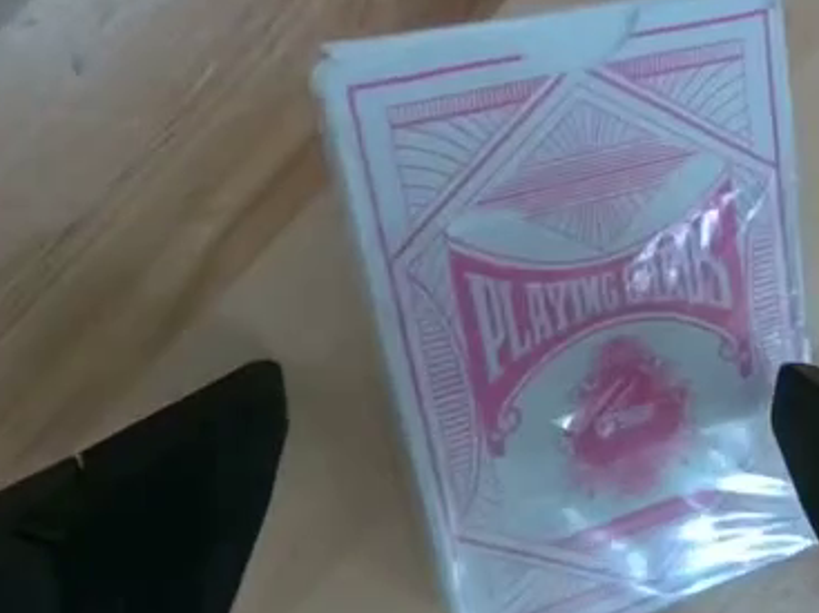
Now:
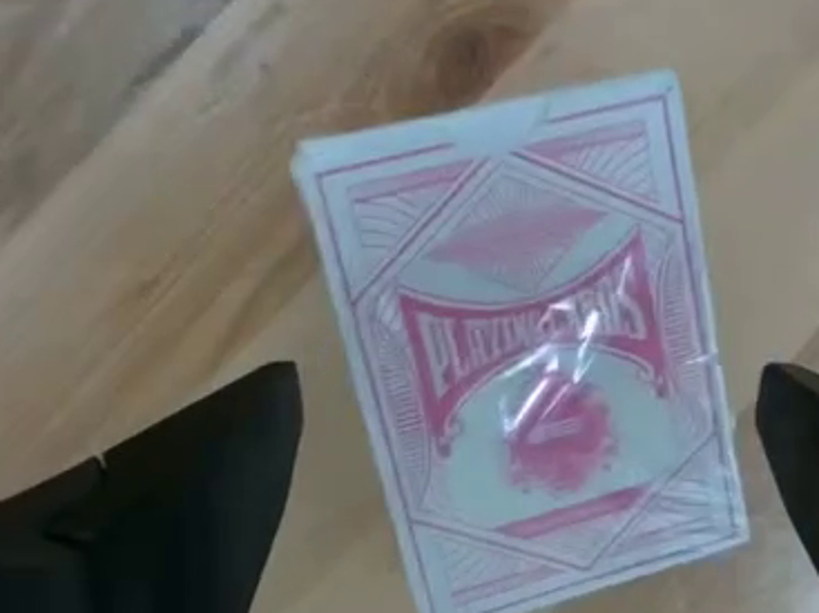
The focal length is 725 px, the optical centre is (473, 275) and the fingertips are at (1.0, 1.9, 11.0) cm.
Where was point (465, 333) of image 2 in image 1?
[526, 299]
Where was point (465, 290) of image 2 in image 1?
[528, 246]
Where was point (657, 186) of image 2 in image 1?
[751, 121]
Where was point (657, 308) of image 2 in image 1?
[745, 270]
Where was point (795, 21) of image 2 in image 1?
out of view
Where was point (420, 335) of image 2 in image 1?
[472, 302]
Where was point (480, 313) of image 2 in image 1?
[545, 274]
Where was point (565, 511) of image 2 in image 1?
[633, 517]
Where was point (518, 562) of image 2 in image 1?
[577, 582]
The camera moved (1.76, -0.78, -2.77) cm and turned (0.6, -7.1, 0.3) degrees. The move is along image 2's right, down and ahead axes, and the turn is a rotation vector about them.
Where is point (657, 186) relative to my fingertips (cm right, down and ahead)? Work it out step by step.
Same point in image 1: (751, 121)
Lens distortion: small
With the camera's turn undone = (751, 121) rotated by (-0.6, 7.1, -0.3) degrees = (858, 118)
Disparity in x = 858 − 657 = 201 px
Pixels from centre = 858 − 473 = 385 px
Depth = (focal length × move right − pixels from centre × move ahead) ÷ disparity = (725 × 1.76 − 385 × (-2.77)) ÷ 201 = (1276 − (-1066.45)) ÷ 201 = 2342.45 ÷ 201 = 11.7 cm
Right of the camera = (x − centre x) × depth ÷ focal length = (657 − 473) × 11.7 ÷ 725 = 3.0 cm
Down from the camera = (y − centre y) × depth ÷ focal length = (186 − 275) × 11.7 ÷ 725 = -1.4 cm
From the fingertips = (right, down, depth) − fingertips = (3.0, -1.4, 11.7) − (1.0, 1.9, 11.0) = (2.0, -3.3, 0.7) cm
Would the fingertips close on that exact spot? no
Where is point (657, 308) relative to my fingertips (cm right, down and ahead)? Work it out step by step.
Same point in image 1: (745, 270)
Lens distortion: small
With the camera's turn undone = (745, 270) rotated by (-0.6, 7.1, -0.3) degrees = (853, 276)
Disparity in x = 853 − 657 = 196 px
Pixels from centre = 853 − 473 = 380 px
Depth = (focal length × move right − pixels from centre × move ahead) ÷ disparity = (725 × 1.76 − 380 × (-2.77)) ÷ 196 = (1276 − (-1052.6)) ÷ 196 = 2328.6 ÷ 196 = 11.9 cm
Right of the camera = (x − centre x) × depth ÷ focal length = (657 − 473) × 11.9 ÷ 725 = 3.0 cm
Down from the camera = (y − centre y) × depth ÷ focal length = (308 − 275) × 11.9 ÷ 725 = 0.5 cm
From the fingertips = (right, down, depth) − fingertips = (3.0, 0.5, 11.9) − (1.0, 1.9, 11.0) = (2.0, -1.4, 0.9) cm
Would the fingertips close on that exact spot? maybe
